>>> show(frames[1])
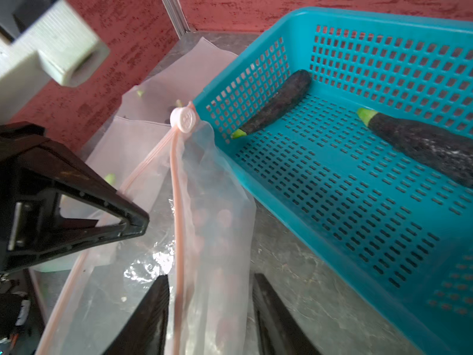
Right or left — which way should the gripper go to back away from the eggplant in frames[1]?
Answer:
left
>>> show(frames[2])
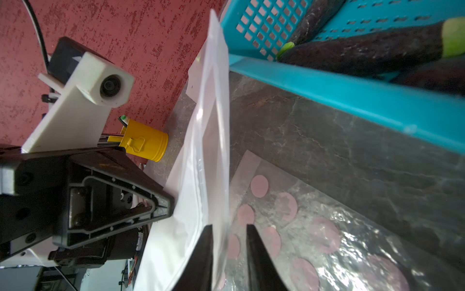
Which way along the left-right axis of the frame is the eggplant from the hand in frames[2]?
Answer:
right
